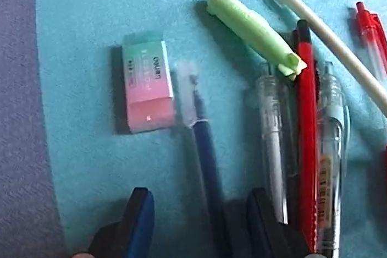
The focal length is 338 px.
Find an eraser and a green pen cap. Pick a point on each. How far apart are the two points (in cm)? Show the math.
Eraser: pixel (148, 90), depth ≈ 13.8 cm
Green pen cap: pixel (254, 32), depth ≈ 15.1 cm
Gap across the image ≈ 5.4 cm
Depth gap = 15.1 − 13.8 = 1.3 cm
Total distance = √(gap across the image² + depth gap²) = √(5.4² + 1.3²) = 5.6 cm
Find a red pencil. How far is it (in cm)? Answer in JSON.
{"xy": [306, 129], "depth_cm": 13.0}
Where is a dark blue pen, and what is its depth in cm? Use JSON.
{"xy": [210, 173], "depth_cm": 13.2}
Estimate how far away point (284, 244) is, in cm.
8.7
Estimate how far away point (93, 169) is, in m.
0.133
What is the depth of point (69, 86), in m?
0.151
